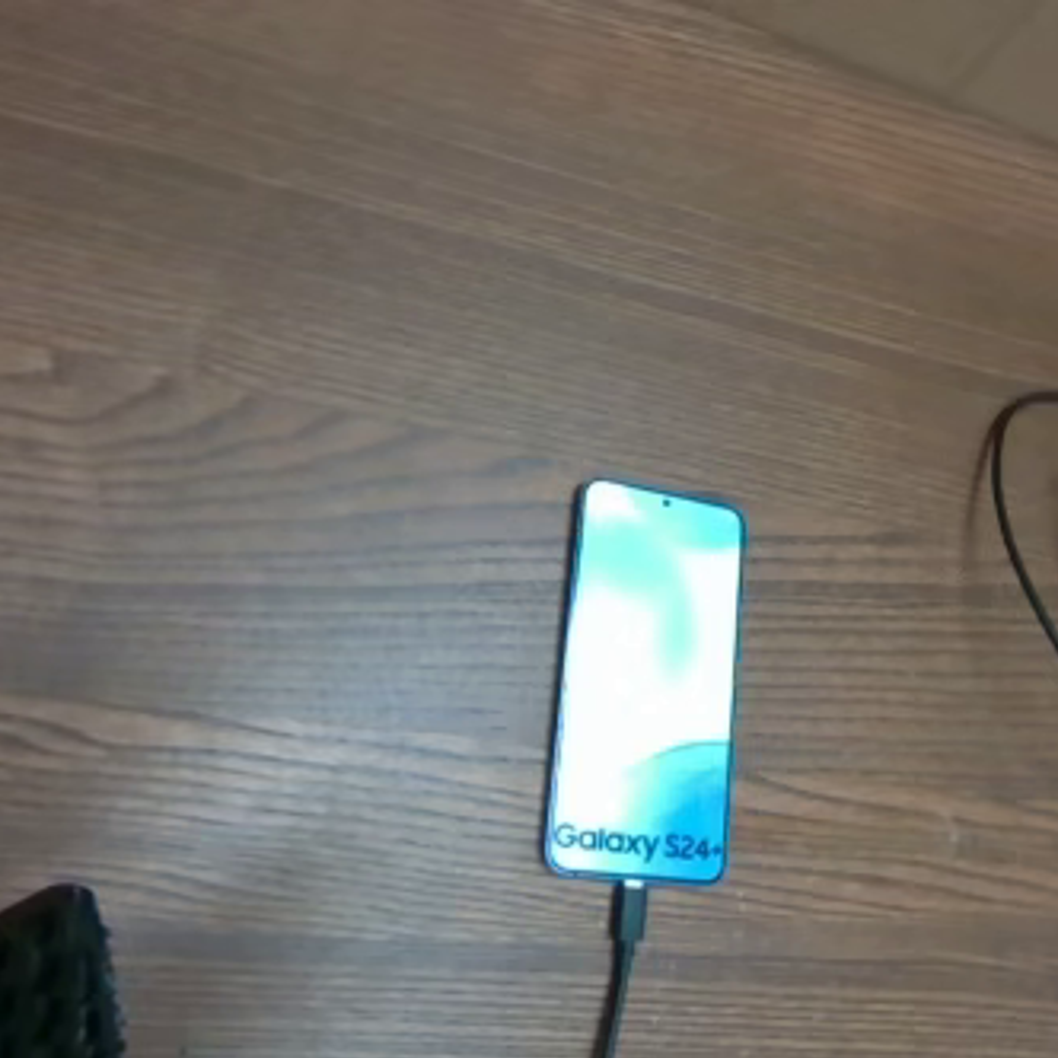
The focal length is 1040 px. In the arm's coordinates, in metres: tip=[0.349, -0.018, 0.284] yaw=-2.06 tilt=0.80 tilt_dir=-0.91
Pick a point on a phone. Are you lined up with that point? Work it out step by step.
Phone: at (648, 667)
Where the gripper would land if it went straight down: (275, 869)
Error right in the image ≈ 0.137 m
Error up in the image ≈ 0.079 m
Image right, in the arm's axes = (cos(yaw), sin(yaw)) = (cos(-2.06), sin(-2.06)) = (-0.470, -0.883)
Image up, in the arm's axes = (-sin(yaw), cos(yaw)) = (0.883, -0.470)
Move = error right × image right + error up × image up = 0.137 × (-0.470, -0.883) + 0.079 × (0.883, -0.470) = (0.005, -0.158) m
New position = tip + move = (0.349, -0.018) + (0.005, -0.158) = (0.354, -0.176) m
Distance to move = √(0.005² + (-0.158)²) = 0.158 m
Lined up (within 0.02 m)? 0.158 ≥ 0.02, so no
